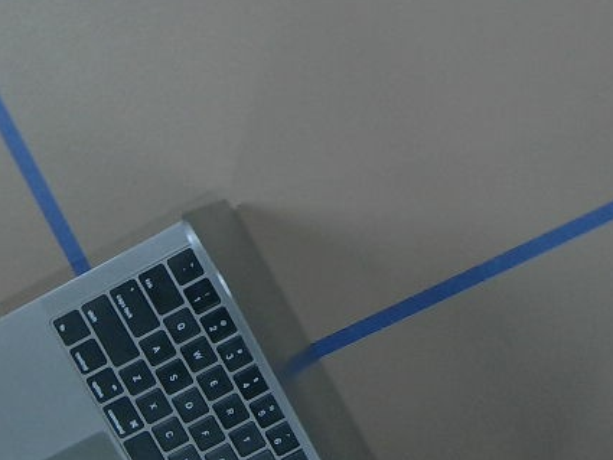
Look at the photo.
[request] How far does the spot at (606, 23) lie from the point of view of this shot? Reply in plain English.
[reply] It's about 35.9 cm away.
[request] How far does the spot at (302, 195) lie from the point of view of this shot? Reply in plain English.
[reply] It's about 39.0 cm away.
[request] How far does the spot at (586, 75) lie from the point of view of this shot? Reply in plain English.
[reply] It's about 36.5 cm away.
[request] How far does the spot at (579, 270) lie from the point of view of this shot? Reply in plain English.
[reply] It's about 38.1 cm away.
